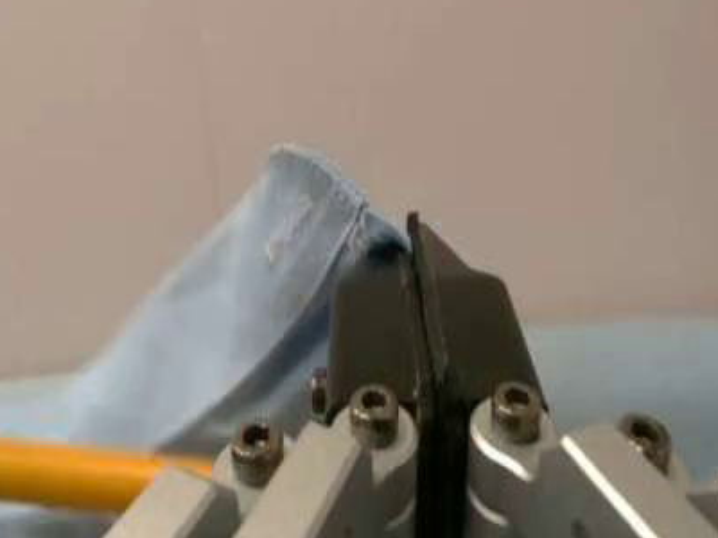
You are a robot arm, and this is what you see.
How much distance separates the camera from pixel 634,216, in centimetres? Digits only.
59.3

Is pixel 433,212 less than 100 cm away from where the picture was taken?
yes

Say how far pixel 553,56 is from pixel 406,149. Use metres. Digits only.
0.163

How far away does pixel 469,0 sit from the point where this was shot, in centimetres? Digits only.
58.5

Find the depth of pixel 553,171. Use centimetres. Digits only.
60.2

